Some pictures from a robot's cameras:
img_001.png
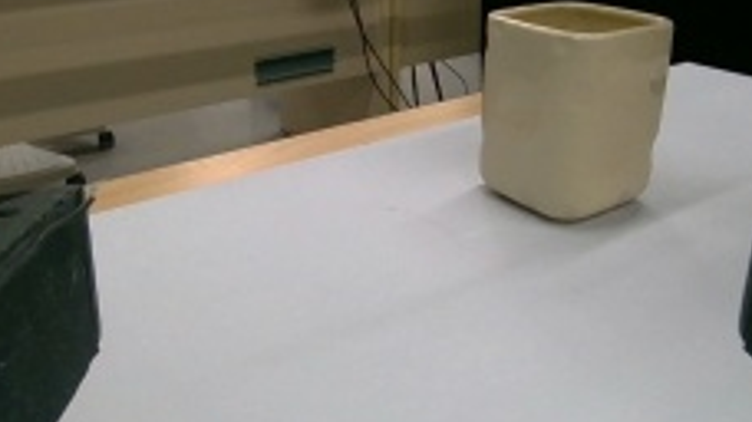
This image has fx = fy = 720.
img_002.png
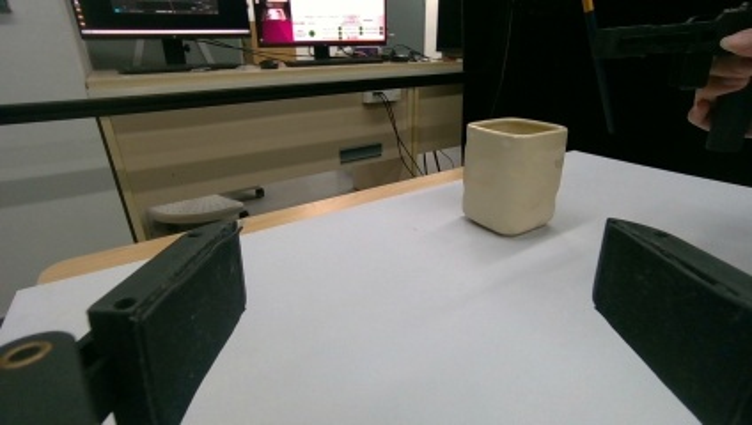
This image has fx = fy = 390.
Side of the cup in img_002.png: right.
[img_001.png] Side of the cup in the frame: right.
